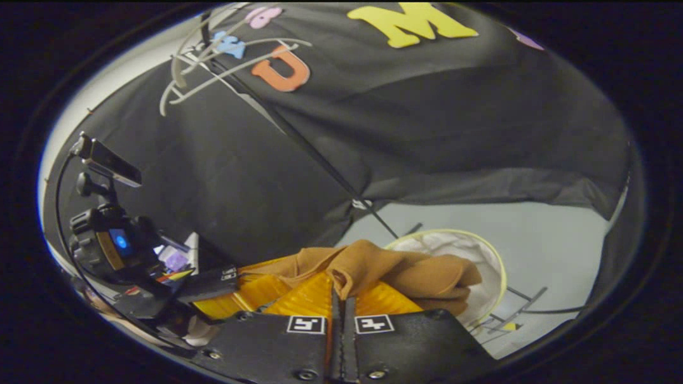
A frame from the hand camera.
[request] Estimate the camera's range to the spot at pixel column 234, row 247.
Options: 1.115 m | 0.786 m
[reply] 1.115 m
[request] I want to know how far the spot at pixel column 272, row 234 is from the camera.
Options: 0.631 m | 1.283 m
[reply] 1.283 m
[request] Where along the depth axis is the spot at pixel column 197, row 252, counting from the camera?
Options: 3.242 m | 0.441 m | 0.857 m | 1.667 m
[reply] 0.857 m
